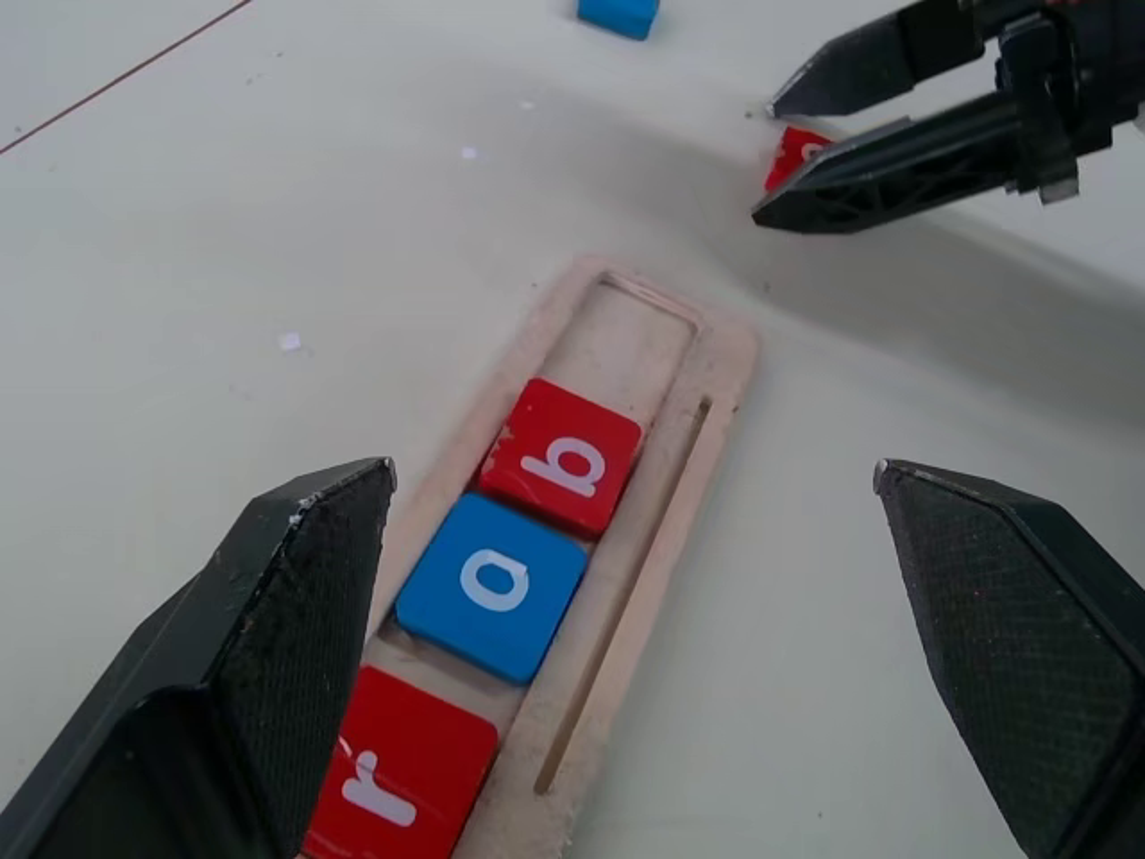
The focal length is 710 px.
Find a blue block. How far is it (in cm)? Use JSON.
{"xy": [494, 580], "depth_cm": 14.7}
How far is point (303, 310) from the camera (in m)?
0.19
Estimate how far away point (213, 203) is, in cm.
19.8
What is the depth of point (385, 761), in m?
0.13
